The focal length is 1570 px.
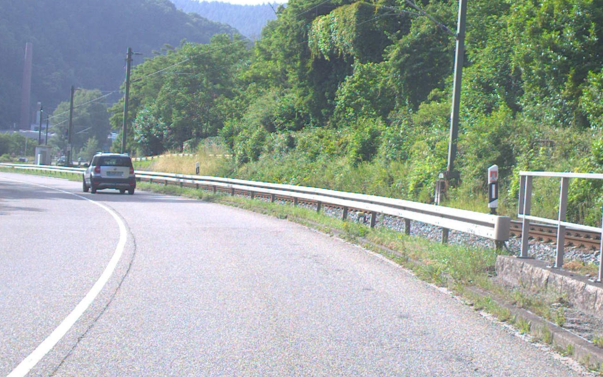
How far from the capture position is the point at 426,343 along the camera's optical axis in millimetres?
13530

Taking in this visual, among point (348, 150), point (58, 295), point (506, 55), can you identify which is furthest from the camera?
point (348, 150)

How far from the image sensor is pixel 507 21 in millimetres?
57455

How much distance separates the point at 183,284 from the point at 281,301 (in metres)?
2.57

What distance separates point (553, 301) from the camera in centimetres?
1441

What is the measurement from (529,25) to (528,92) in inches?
179

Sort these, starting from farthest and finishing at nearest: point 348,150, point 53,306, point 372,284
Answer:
1. point 348,150
2. point 372,284
3. point 53,306

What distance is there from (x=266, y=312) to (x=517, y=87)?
39601 millimetres

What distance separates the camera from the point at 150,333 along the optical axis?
14.1 meters

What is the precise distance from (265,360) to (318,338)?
165cm

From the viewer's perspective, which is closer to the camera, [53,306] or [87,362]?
[87,362]

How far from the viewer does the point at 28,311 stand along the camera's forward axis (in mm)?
15791

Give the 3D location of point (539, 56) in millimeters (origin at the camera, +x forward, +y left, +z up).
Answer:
(49687, -7553, 4159)

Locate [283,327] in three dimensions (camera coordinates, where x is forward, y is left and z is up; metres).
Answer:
(14.69, 0.17, -1.29)

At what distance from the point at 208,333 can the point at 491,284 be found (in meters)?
4.69

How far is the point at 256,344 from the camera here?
13.2 metres

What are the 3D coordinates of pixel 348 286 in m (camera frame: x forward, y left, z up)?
(19.23, -0.57, -1.20)

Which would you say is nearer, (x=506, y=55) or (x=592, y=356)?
(x=592, y=356)

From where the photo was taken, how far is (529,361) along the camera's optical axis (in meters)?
12.4

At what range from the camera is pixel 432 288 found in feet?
63.2

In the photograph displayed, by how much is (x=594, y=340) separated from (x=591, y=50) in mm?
35581

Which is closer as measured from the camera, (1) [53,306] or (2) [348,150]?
(1) [53,306]

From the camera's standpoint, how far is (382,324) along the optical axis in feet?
48.7
